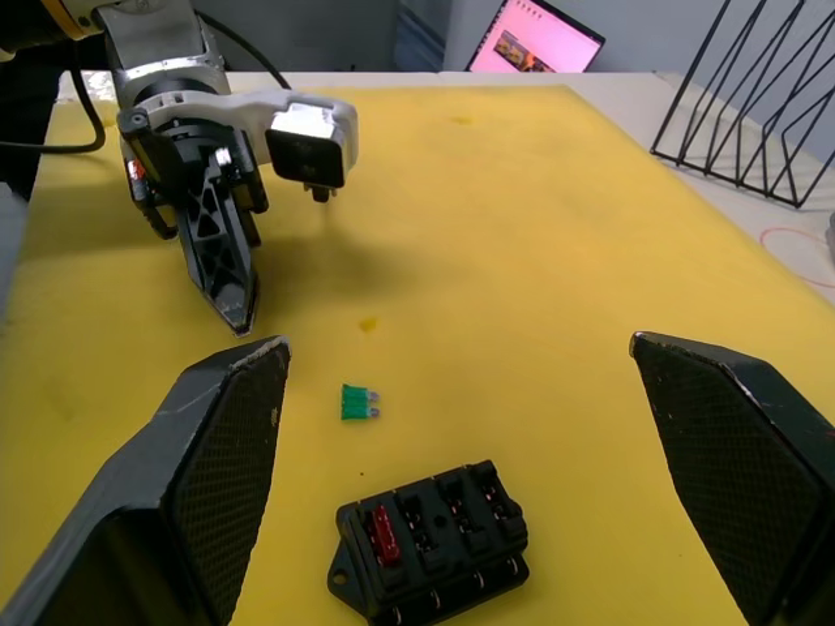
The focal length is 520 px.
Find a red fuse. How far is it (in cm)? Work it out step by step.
Location: (384, 534)
Opposite edges: (379, 505), (392, 565)
Size in pixels = √((392 - 379)² + (565 - 505)²) = 61 px
Physical size ≈ 2.1 cm
Distance from the camera = focal length × physical size / size in pixels = 520 × 2.1 / 61 = 17.9 cm
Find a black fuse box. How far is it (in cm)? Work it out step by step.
Location: (433, 547)
Opposite edges: (328, 584), (523, 520)
Size in pixels = √((523 - 328)² + (584 - 520)²) = 205 px
Physical size ≈ 7.6 cm
Distance from the camera = focal length × physical size / size in pixels = 520 × 7.6 / 205 = 19.3 cm
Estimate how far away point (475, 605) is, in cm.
19.5
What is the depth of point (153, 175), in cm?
24.9
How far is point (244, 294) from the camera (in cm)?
25.4
